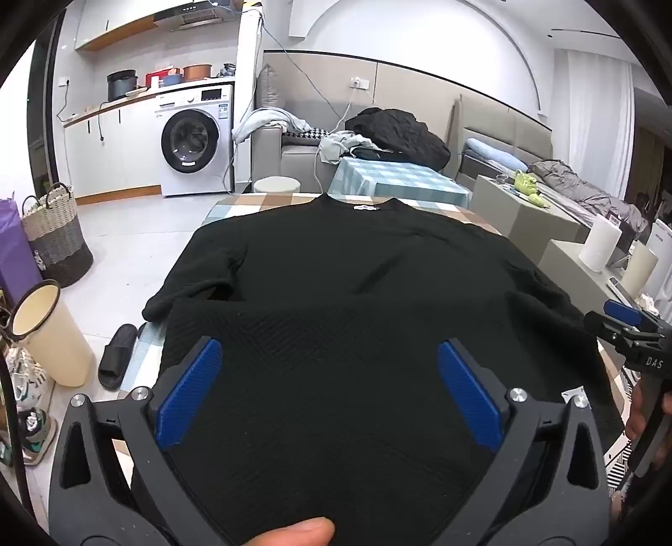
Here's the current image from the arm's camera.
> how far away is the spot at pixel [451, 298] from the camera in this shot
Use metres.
0.460 m
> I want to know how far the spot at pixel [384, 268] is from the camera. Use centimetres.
53.0 cm
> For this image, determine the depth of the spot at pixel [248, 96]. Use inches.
71.6 in
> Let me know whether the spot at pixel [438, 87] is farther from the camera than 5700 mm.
No
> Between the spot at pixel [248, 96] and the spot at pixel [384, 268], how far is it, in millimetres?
2114 mm
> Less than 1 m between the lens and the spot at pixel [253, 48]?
No
